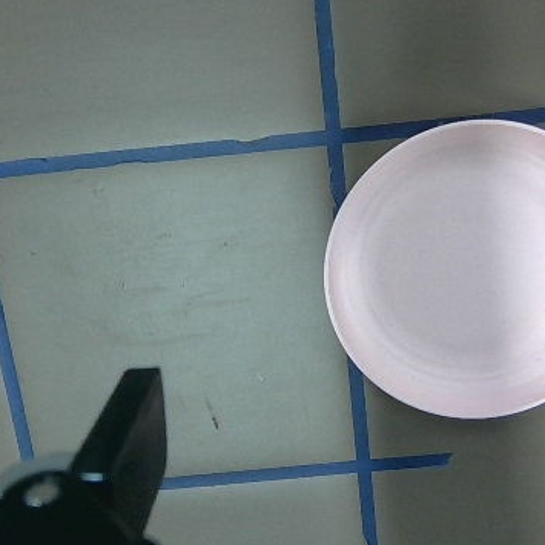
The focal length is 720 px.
Operator: Is the pale pink plate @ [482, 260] on the gripper's right or left side?
[A] left
[B] right
Robot: B
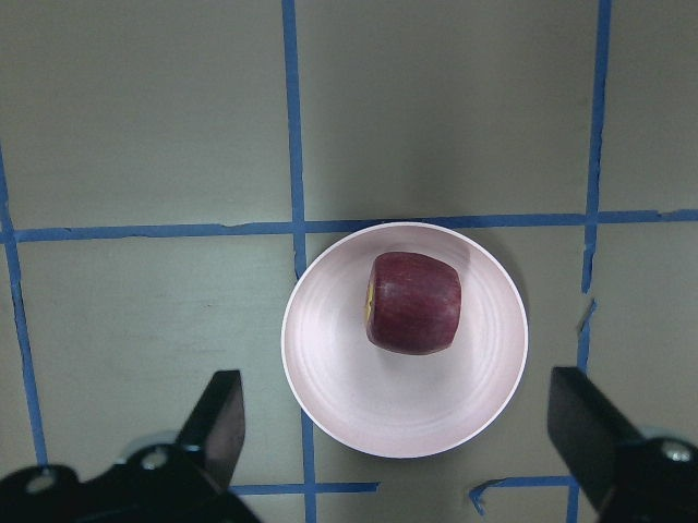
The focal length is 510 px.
Operator: Is the dark red apple on the gripper's right or left side?
[A] left
[B] right
Robot: B
